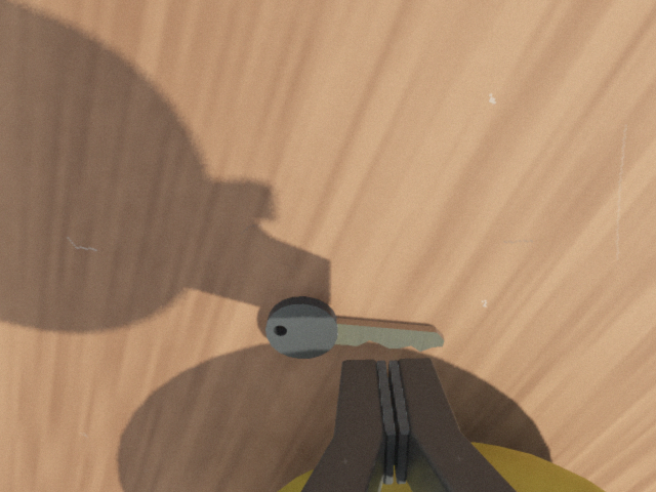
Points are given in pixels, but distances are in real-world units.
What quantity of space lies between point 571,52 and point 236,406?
0.139m

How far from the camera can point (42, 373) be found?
148 mm

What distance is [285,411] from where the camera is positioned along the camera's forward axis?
0.511ft

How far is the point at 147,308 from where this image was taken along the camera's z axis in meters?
0.134

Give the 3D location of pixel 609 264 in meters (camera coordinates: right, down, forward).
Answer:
(0.076, 0.005, 0.123)

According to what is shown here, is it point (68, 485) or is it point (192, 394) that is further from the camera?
point (68, 485)

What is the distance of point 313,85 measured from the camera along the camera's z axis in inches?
3.95

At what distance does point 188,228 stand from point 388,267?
0.054 metres

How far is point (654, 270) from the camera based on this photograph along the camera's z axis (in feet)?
0.404

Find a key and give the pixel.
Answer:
[327,330]

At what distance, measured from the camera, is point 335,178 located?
11.1cm

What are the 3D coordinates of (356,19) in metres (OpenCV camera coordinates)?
(0.006, -0.046, 0.093)

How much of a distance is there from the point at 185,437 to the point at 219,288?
6.9 centimetres

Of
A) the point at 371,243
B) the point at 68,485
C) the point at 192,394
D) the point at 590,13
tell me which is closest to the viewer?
the point at 590,13

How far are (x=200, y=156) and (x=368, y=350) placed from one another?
7.5cm

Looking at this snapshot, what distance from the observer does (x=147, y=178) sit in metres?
0.113

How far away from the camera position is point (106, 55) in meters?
0.098

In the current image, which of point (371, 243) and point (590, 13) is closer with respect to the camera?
point (590, 13)
